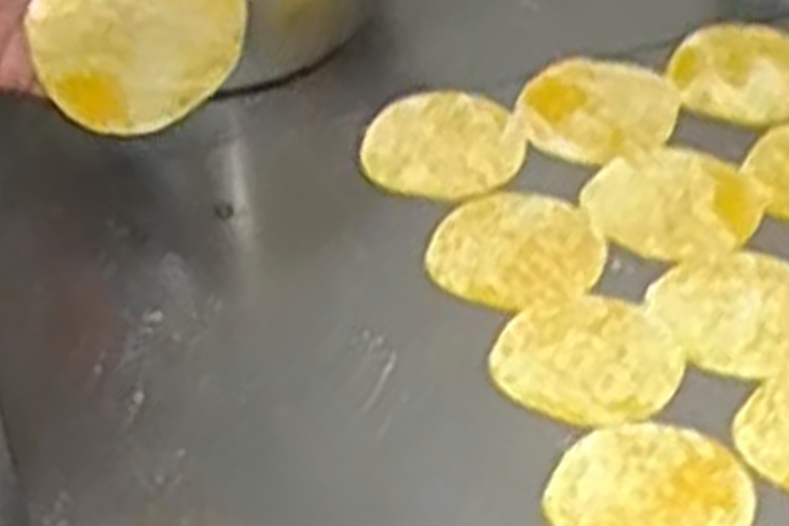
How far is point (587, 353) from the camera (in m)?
0.704
